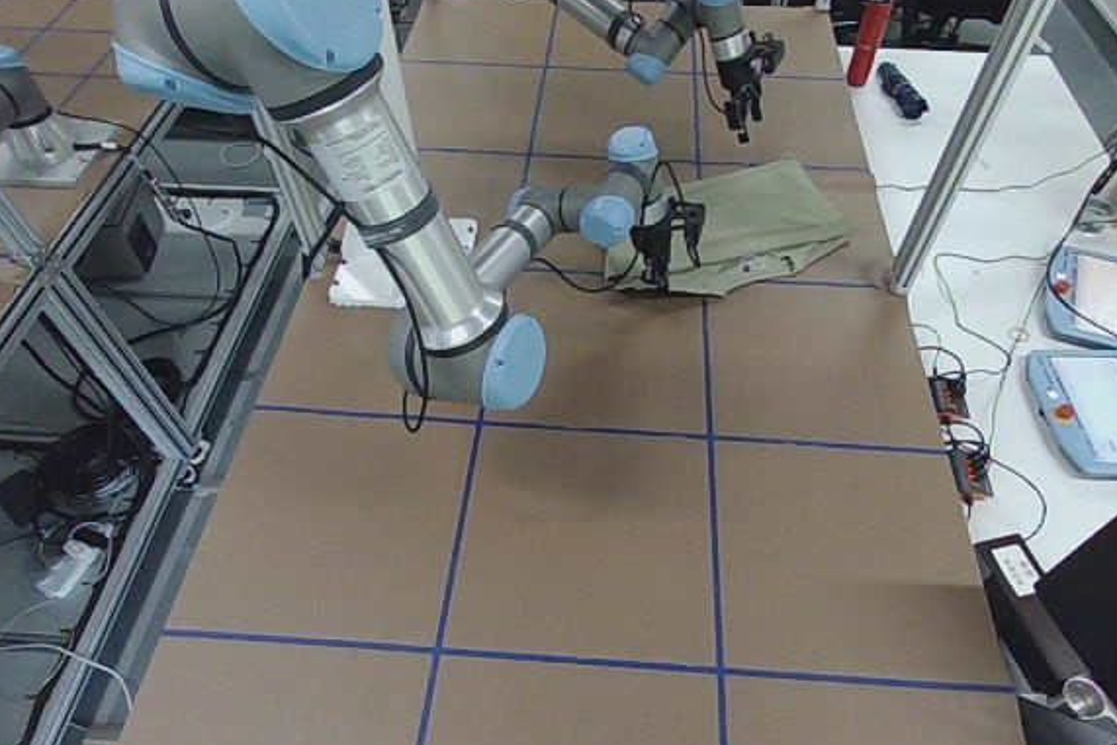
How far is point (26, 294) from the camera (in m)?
1.491
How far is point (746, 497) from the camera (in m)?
1.174
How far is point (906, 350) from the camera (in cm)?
135.8
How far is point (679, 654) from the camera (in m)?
1.023
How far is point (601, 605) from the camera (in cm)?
106.4
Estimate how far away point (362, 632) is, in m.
1.039
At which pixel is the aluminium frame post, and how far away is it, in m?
(1026, 24), 1.021 m
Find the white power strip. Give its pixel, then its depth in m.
(65, 573), 1.856 m
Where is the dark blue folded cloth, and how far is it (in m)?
(902, 90), 2.022 m
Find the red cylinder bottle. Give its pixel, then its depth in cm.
(875, 22), 195.1 cm
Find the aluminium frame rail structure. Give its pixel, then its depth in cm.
(98, 370), 175.5 cm
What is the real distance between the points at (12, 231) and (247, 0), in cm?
129.4
